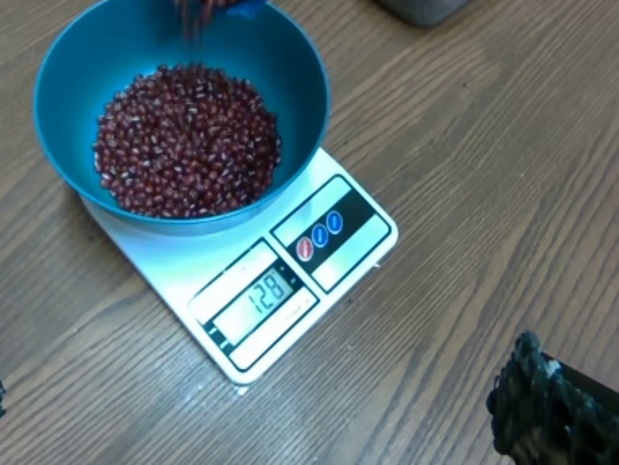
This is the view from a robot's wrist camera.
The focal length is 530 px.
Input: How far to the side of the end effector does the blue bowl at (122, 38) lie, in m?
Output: Best guess: 0.089 m left.
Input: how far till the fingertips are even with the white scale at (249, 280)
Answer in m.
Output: About 0.206 m along the axis.
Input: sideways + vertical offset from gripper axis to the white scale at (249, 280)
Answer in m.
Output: It's 0.005 m left and 0.131 m down.
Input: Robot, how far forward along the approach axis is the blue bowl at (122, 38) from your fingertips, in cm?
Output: About 28.4 cm, forward only.
